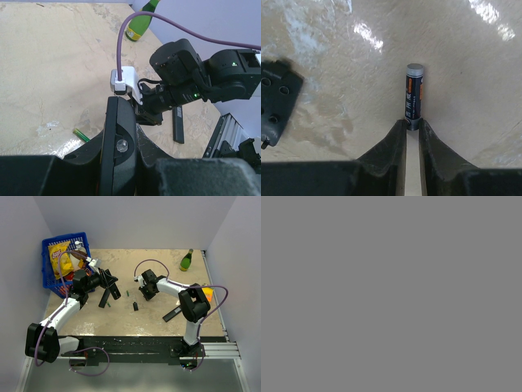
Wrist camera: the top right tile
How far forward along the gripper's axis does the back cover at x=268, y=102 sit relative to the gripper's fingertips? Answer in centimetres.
0.7 cm
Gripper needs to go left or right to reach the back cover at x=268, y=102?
Left
